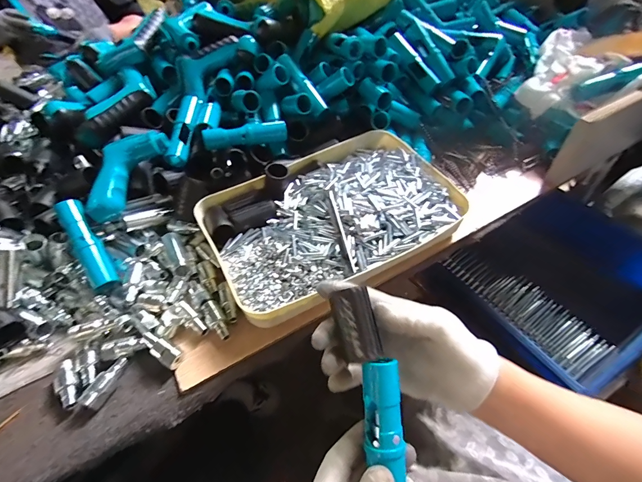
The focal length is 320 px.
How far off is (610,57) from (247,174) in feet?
1.933

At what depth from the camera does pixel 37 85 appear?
2.936ft

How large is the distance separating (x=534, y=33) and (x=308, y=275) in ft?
2.285

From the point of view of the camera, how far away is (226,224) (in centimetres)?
42.7

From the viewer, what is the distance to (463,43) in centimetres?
55.6

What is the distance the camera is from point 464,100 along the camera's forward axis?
539 mm

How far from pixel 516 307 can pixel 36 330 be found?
0.767 m

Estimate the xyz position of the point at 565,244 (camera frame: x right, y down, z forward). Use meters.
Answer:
(0.501, 0.006, 0.667)

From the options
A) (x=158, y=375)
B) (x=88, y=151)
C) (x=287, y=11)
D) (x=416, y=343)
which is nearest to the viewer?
(x=416, y=343)

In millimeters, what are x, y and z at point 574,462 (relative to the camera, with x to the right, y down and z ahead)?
(221, 193, 284)

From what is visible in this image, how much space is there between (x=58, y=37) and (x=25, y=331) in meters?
1.158

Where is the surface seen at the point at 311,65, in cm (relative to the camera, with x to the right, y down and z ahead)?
(-1.7, -30.7, 56.9)

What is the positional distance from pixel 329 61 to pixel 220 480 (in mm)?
741

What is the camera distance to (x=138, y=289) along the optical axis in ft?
1.316

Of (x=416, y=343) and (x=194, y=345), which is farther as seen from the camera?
(x=194, y=345)

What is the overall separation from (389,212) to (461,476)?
13.15 inches

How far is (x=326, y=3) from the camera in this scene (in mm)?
499

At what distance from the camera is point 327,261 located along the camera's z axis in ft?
1.260

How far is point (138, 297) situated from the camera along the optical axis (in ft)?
1.329

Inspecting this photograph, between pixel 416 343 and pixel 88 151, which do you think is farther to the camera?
pixel 88 151

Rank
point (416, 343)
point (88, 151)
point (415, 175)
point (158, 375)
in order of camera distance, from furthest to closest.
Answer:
point (88, 151) > point (415, 175) > point (158, 375) > point (416, 343)

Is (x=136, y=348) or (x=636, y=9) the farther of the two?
(x=636, y=9)

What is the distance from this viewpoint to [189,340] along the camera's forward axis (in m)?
0.373
